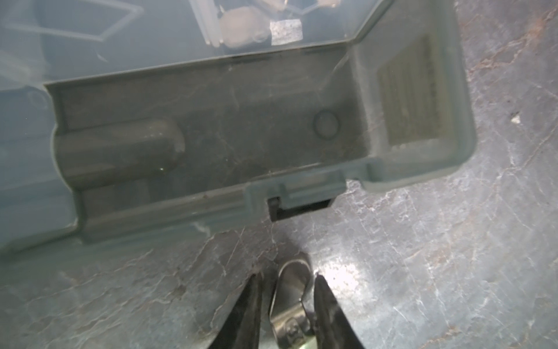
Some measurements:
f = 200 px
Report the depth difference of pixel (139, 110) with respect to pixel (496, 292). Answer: about -3.1 cm
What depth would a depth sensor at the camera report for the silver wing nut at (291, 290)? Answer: about 9.0 cm
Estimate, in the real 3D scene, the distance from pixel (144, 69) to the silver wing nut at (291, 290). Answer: about 11.6 cm
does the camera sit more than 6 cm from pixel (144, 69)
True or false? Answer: true
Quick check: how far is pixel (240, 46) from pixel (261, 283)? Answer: about 10.5 cm
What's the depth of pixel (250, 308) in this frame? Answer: about 7.3 cm
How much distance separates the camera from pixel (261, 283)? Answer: about 9.6 cm
